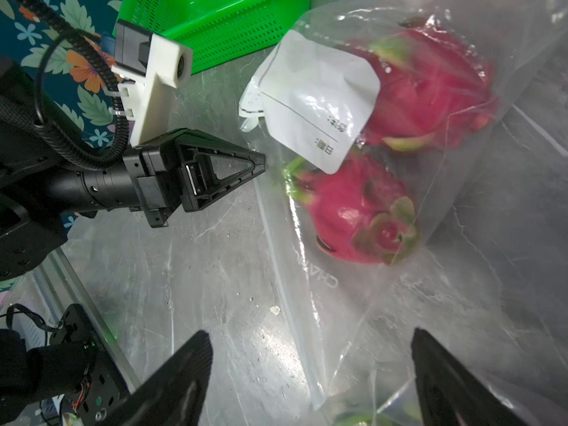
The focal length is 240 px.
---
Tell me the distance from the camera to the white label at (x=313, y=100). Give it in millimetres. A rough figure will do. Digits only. 175
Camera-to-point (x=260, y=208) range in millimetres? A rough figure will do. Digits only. 337
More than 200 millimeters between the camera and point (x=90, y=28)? Yes.
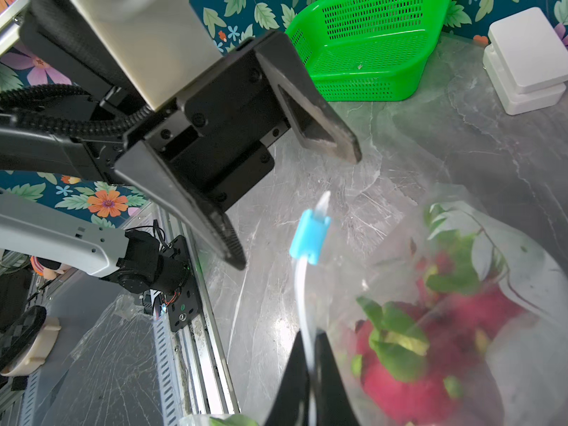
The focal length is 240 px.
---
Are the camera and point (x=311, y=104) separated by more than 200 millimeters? No.
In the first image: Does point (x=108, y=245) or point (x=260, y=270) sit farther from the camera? point (x=108, y=245)
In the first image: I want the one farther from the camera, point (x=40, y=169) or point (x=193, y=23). point (x=193, y=23)
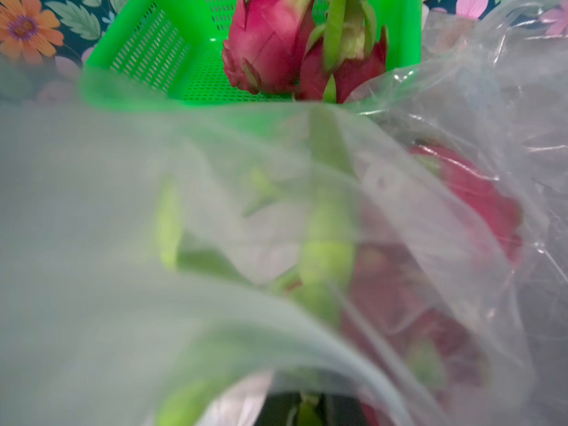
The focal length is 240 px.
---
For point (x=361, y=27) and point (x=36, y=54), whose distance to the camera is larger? point (x=36, y=54)
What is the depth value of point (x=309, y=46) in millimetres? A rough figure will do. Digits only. 210
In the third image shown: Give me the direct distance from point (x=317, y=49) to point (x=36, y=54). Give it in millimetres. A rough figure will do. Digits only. 575
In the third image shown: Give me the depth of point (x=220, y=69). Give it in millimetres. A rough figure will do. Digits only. 407
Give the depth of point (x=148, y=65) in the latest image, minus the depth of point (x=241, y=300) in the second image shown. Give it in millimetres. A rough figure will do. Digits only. -92
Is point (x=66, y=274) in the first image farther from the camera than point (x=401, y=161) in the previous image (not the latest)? Yes.
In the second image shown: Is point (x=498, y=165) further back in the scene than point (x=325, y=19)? No.
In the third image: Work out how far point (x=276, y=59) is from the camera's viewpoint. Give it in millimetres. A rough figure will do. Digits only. 277
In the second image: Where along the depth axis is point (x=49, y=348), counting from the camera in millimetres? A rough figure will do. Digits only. 661
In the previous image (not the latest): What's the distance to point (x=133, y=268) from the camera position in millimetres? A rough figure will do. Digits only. 440
